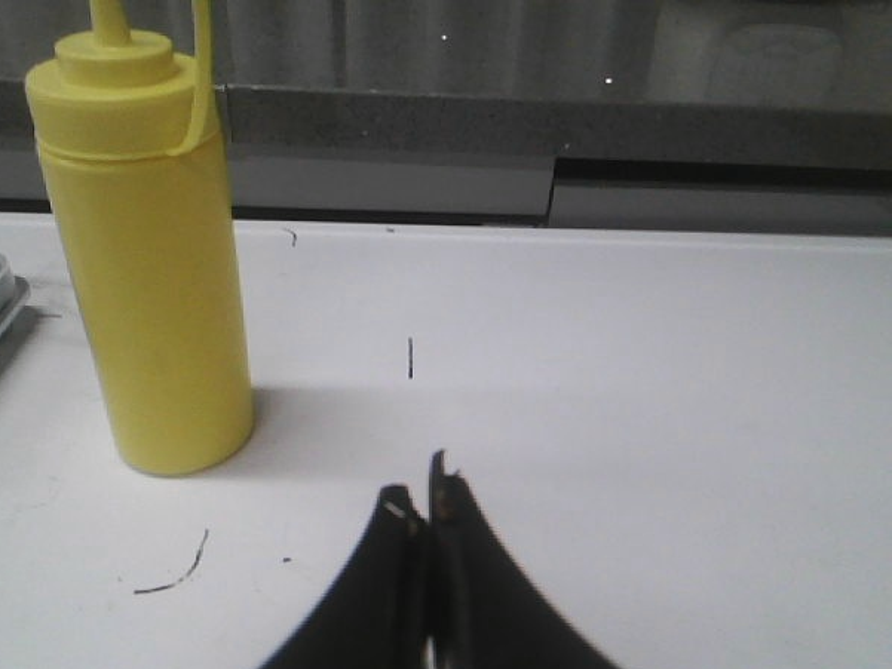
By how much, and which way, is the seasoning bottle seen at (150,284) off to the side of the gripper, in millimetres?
Around 99 millimetres left.
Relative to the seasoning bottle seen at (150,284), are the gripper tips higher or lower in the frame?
The gripper tips are lower in the frame.
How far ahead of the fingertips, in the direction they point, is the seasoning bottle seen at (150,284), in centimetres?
Looks like 15.7 centimetres.
